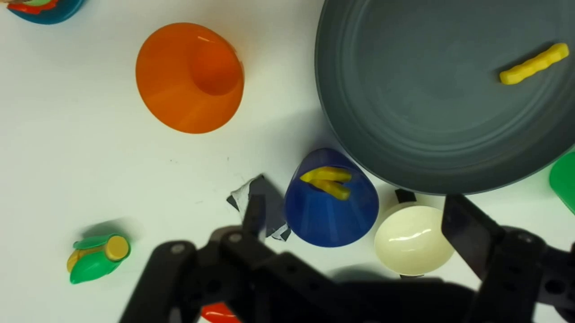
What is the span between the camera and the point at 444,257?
1.108ft

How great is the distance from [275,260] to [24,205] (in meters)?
0.411

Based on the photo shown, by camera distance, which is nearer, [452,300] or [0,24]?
[452,300]

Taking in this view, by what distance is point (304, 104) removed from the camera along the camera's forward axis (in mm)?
319

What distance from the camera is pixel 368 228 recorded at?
0.915 feet

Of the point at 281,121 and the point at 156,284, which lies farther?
the point at 281,121

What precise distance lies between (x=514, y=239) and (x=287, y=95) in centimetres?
23.7

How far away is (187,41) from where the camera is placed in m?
0.285

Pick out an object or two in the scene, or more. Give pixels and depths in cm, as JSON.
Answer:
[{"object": "table", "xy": [121, 148], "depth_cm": 34.4}, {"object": "blue cup", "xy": [332, 220], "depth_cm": 30.6}, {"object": "plate", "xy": [426, 98], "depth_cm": 30.9}, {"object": "orange cup", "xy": [179, 94], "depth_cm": 28.8}, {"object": "cream bowl", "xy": [413, 242], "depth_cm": 35.4}]

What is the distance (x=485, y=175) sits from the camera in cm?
31.2

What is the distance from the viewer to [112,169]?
1.159 feet

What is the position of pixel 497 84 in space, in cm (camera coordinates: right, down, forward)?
(19.0, -7.1, 30.1)

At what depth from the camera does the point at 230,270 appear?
110 millimetres

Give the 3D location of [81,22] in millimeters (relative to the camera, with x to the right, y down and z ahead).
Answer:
(-189, -128, 300)

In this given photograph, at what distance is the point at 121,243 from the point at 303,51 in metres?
0.284

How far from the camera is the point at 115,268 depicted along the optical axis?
1.200ft

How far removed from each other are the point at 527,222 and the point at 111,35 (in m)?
0.461

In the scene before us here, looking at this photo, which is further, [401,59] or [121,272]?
[121,272]
